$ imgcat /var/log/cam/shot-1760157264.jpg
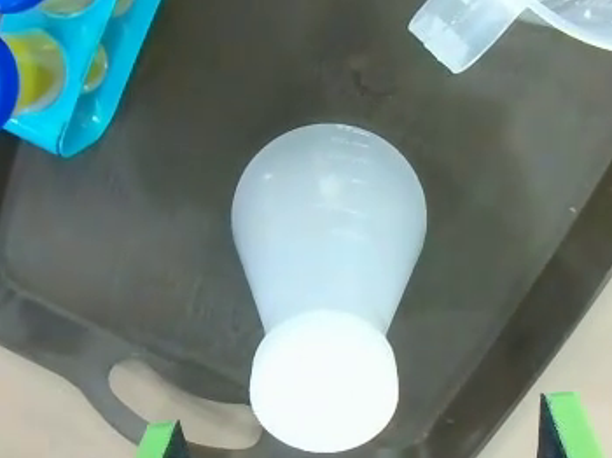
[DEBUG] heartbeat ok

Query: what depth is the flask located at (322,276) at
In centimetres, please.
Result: Roughly 18 centimeters
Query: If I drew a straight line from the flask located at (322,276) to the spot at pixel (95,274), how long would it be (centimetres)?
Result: Roughly 17 centimeters
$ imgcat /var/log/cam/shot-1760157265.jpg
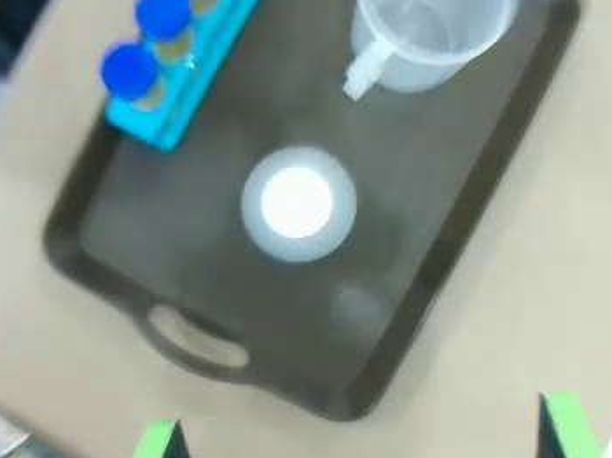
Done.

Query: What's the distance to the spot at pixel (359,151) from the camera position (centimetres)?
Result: Roughly 48 centimeters
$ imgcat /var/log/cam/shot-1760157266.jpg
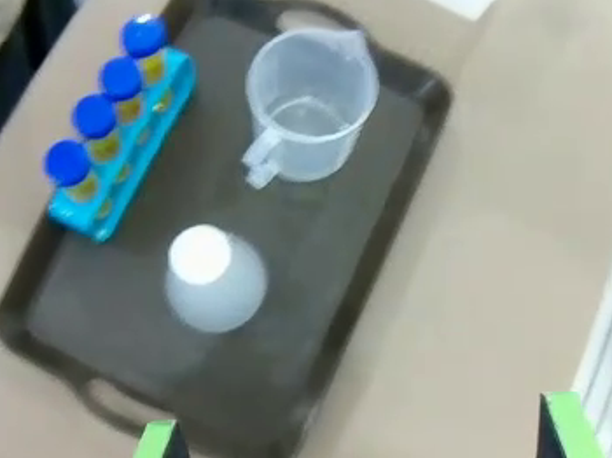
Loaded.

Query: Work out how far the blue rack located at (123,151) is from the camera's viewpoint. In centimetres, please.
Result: Roughly 51 centimeters
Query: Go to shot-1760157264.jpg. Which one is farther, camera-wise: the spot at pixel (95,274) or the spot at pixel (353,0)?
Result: The spot at pixel (95,274)
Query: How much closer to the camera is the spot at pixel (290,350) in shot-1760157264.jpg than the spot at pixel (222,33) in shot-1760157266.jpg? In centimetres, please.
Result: 45 centimeters
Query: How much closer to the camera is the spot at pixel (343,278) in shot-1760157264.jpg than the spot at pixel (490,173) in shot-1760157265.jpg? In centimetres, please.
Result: 29 centimeters
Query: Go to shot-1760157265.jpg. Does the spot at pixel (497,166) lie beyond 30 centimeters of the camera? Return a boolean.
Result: True
